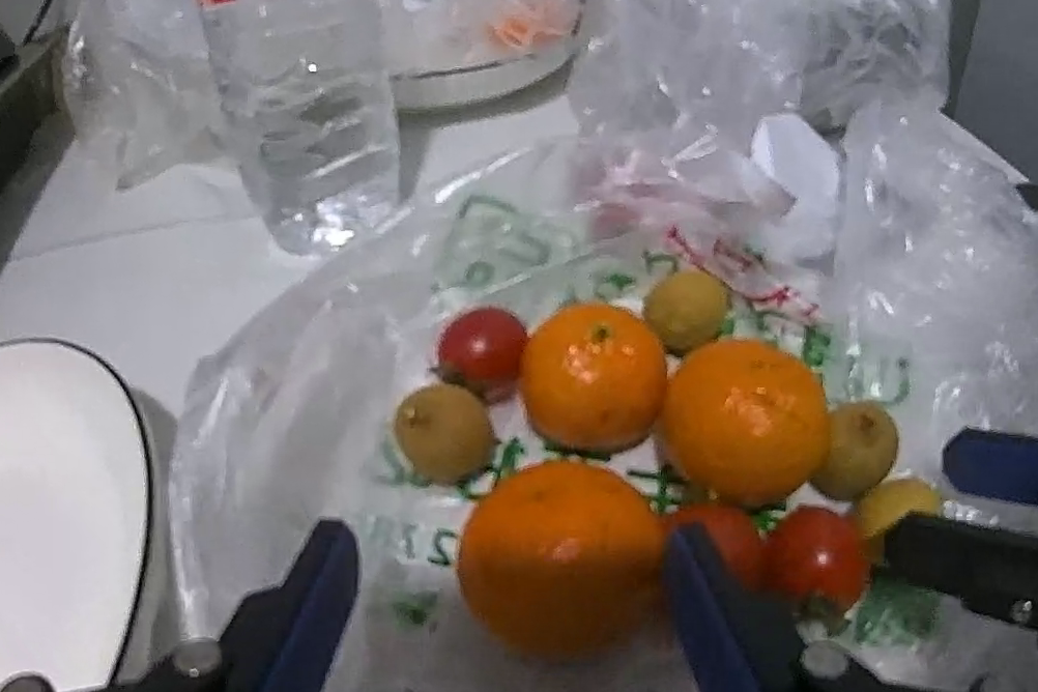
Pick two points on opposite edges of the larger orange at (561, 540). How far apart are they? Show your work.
True span ≈ 4.1 cm
Edge pixels: (549, 657), (570, 461)
Span in the image = sqrt((570 - 549)^2 + (657 - 461)^2) = 197 px
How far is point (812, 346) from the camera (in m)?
0.20
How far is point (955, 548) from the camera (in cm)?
10.8
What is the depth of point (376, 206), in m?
0.25
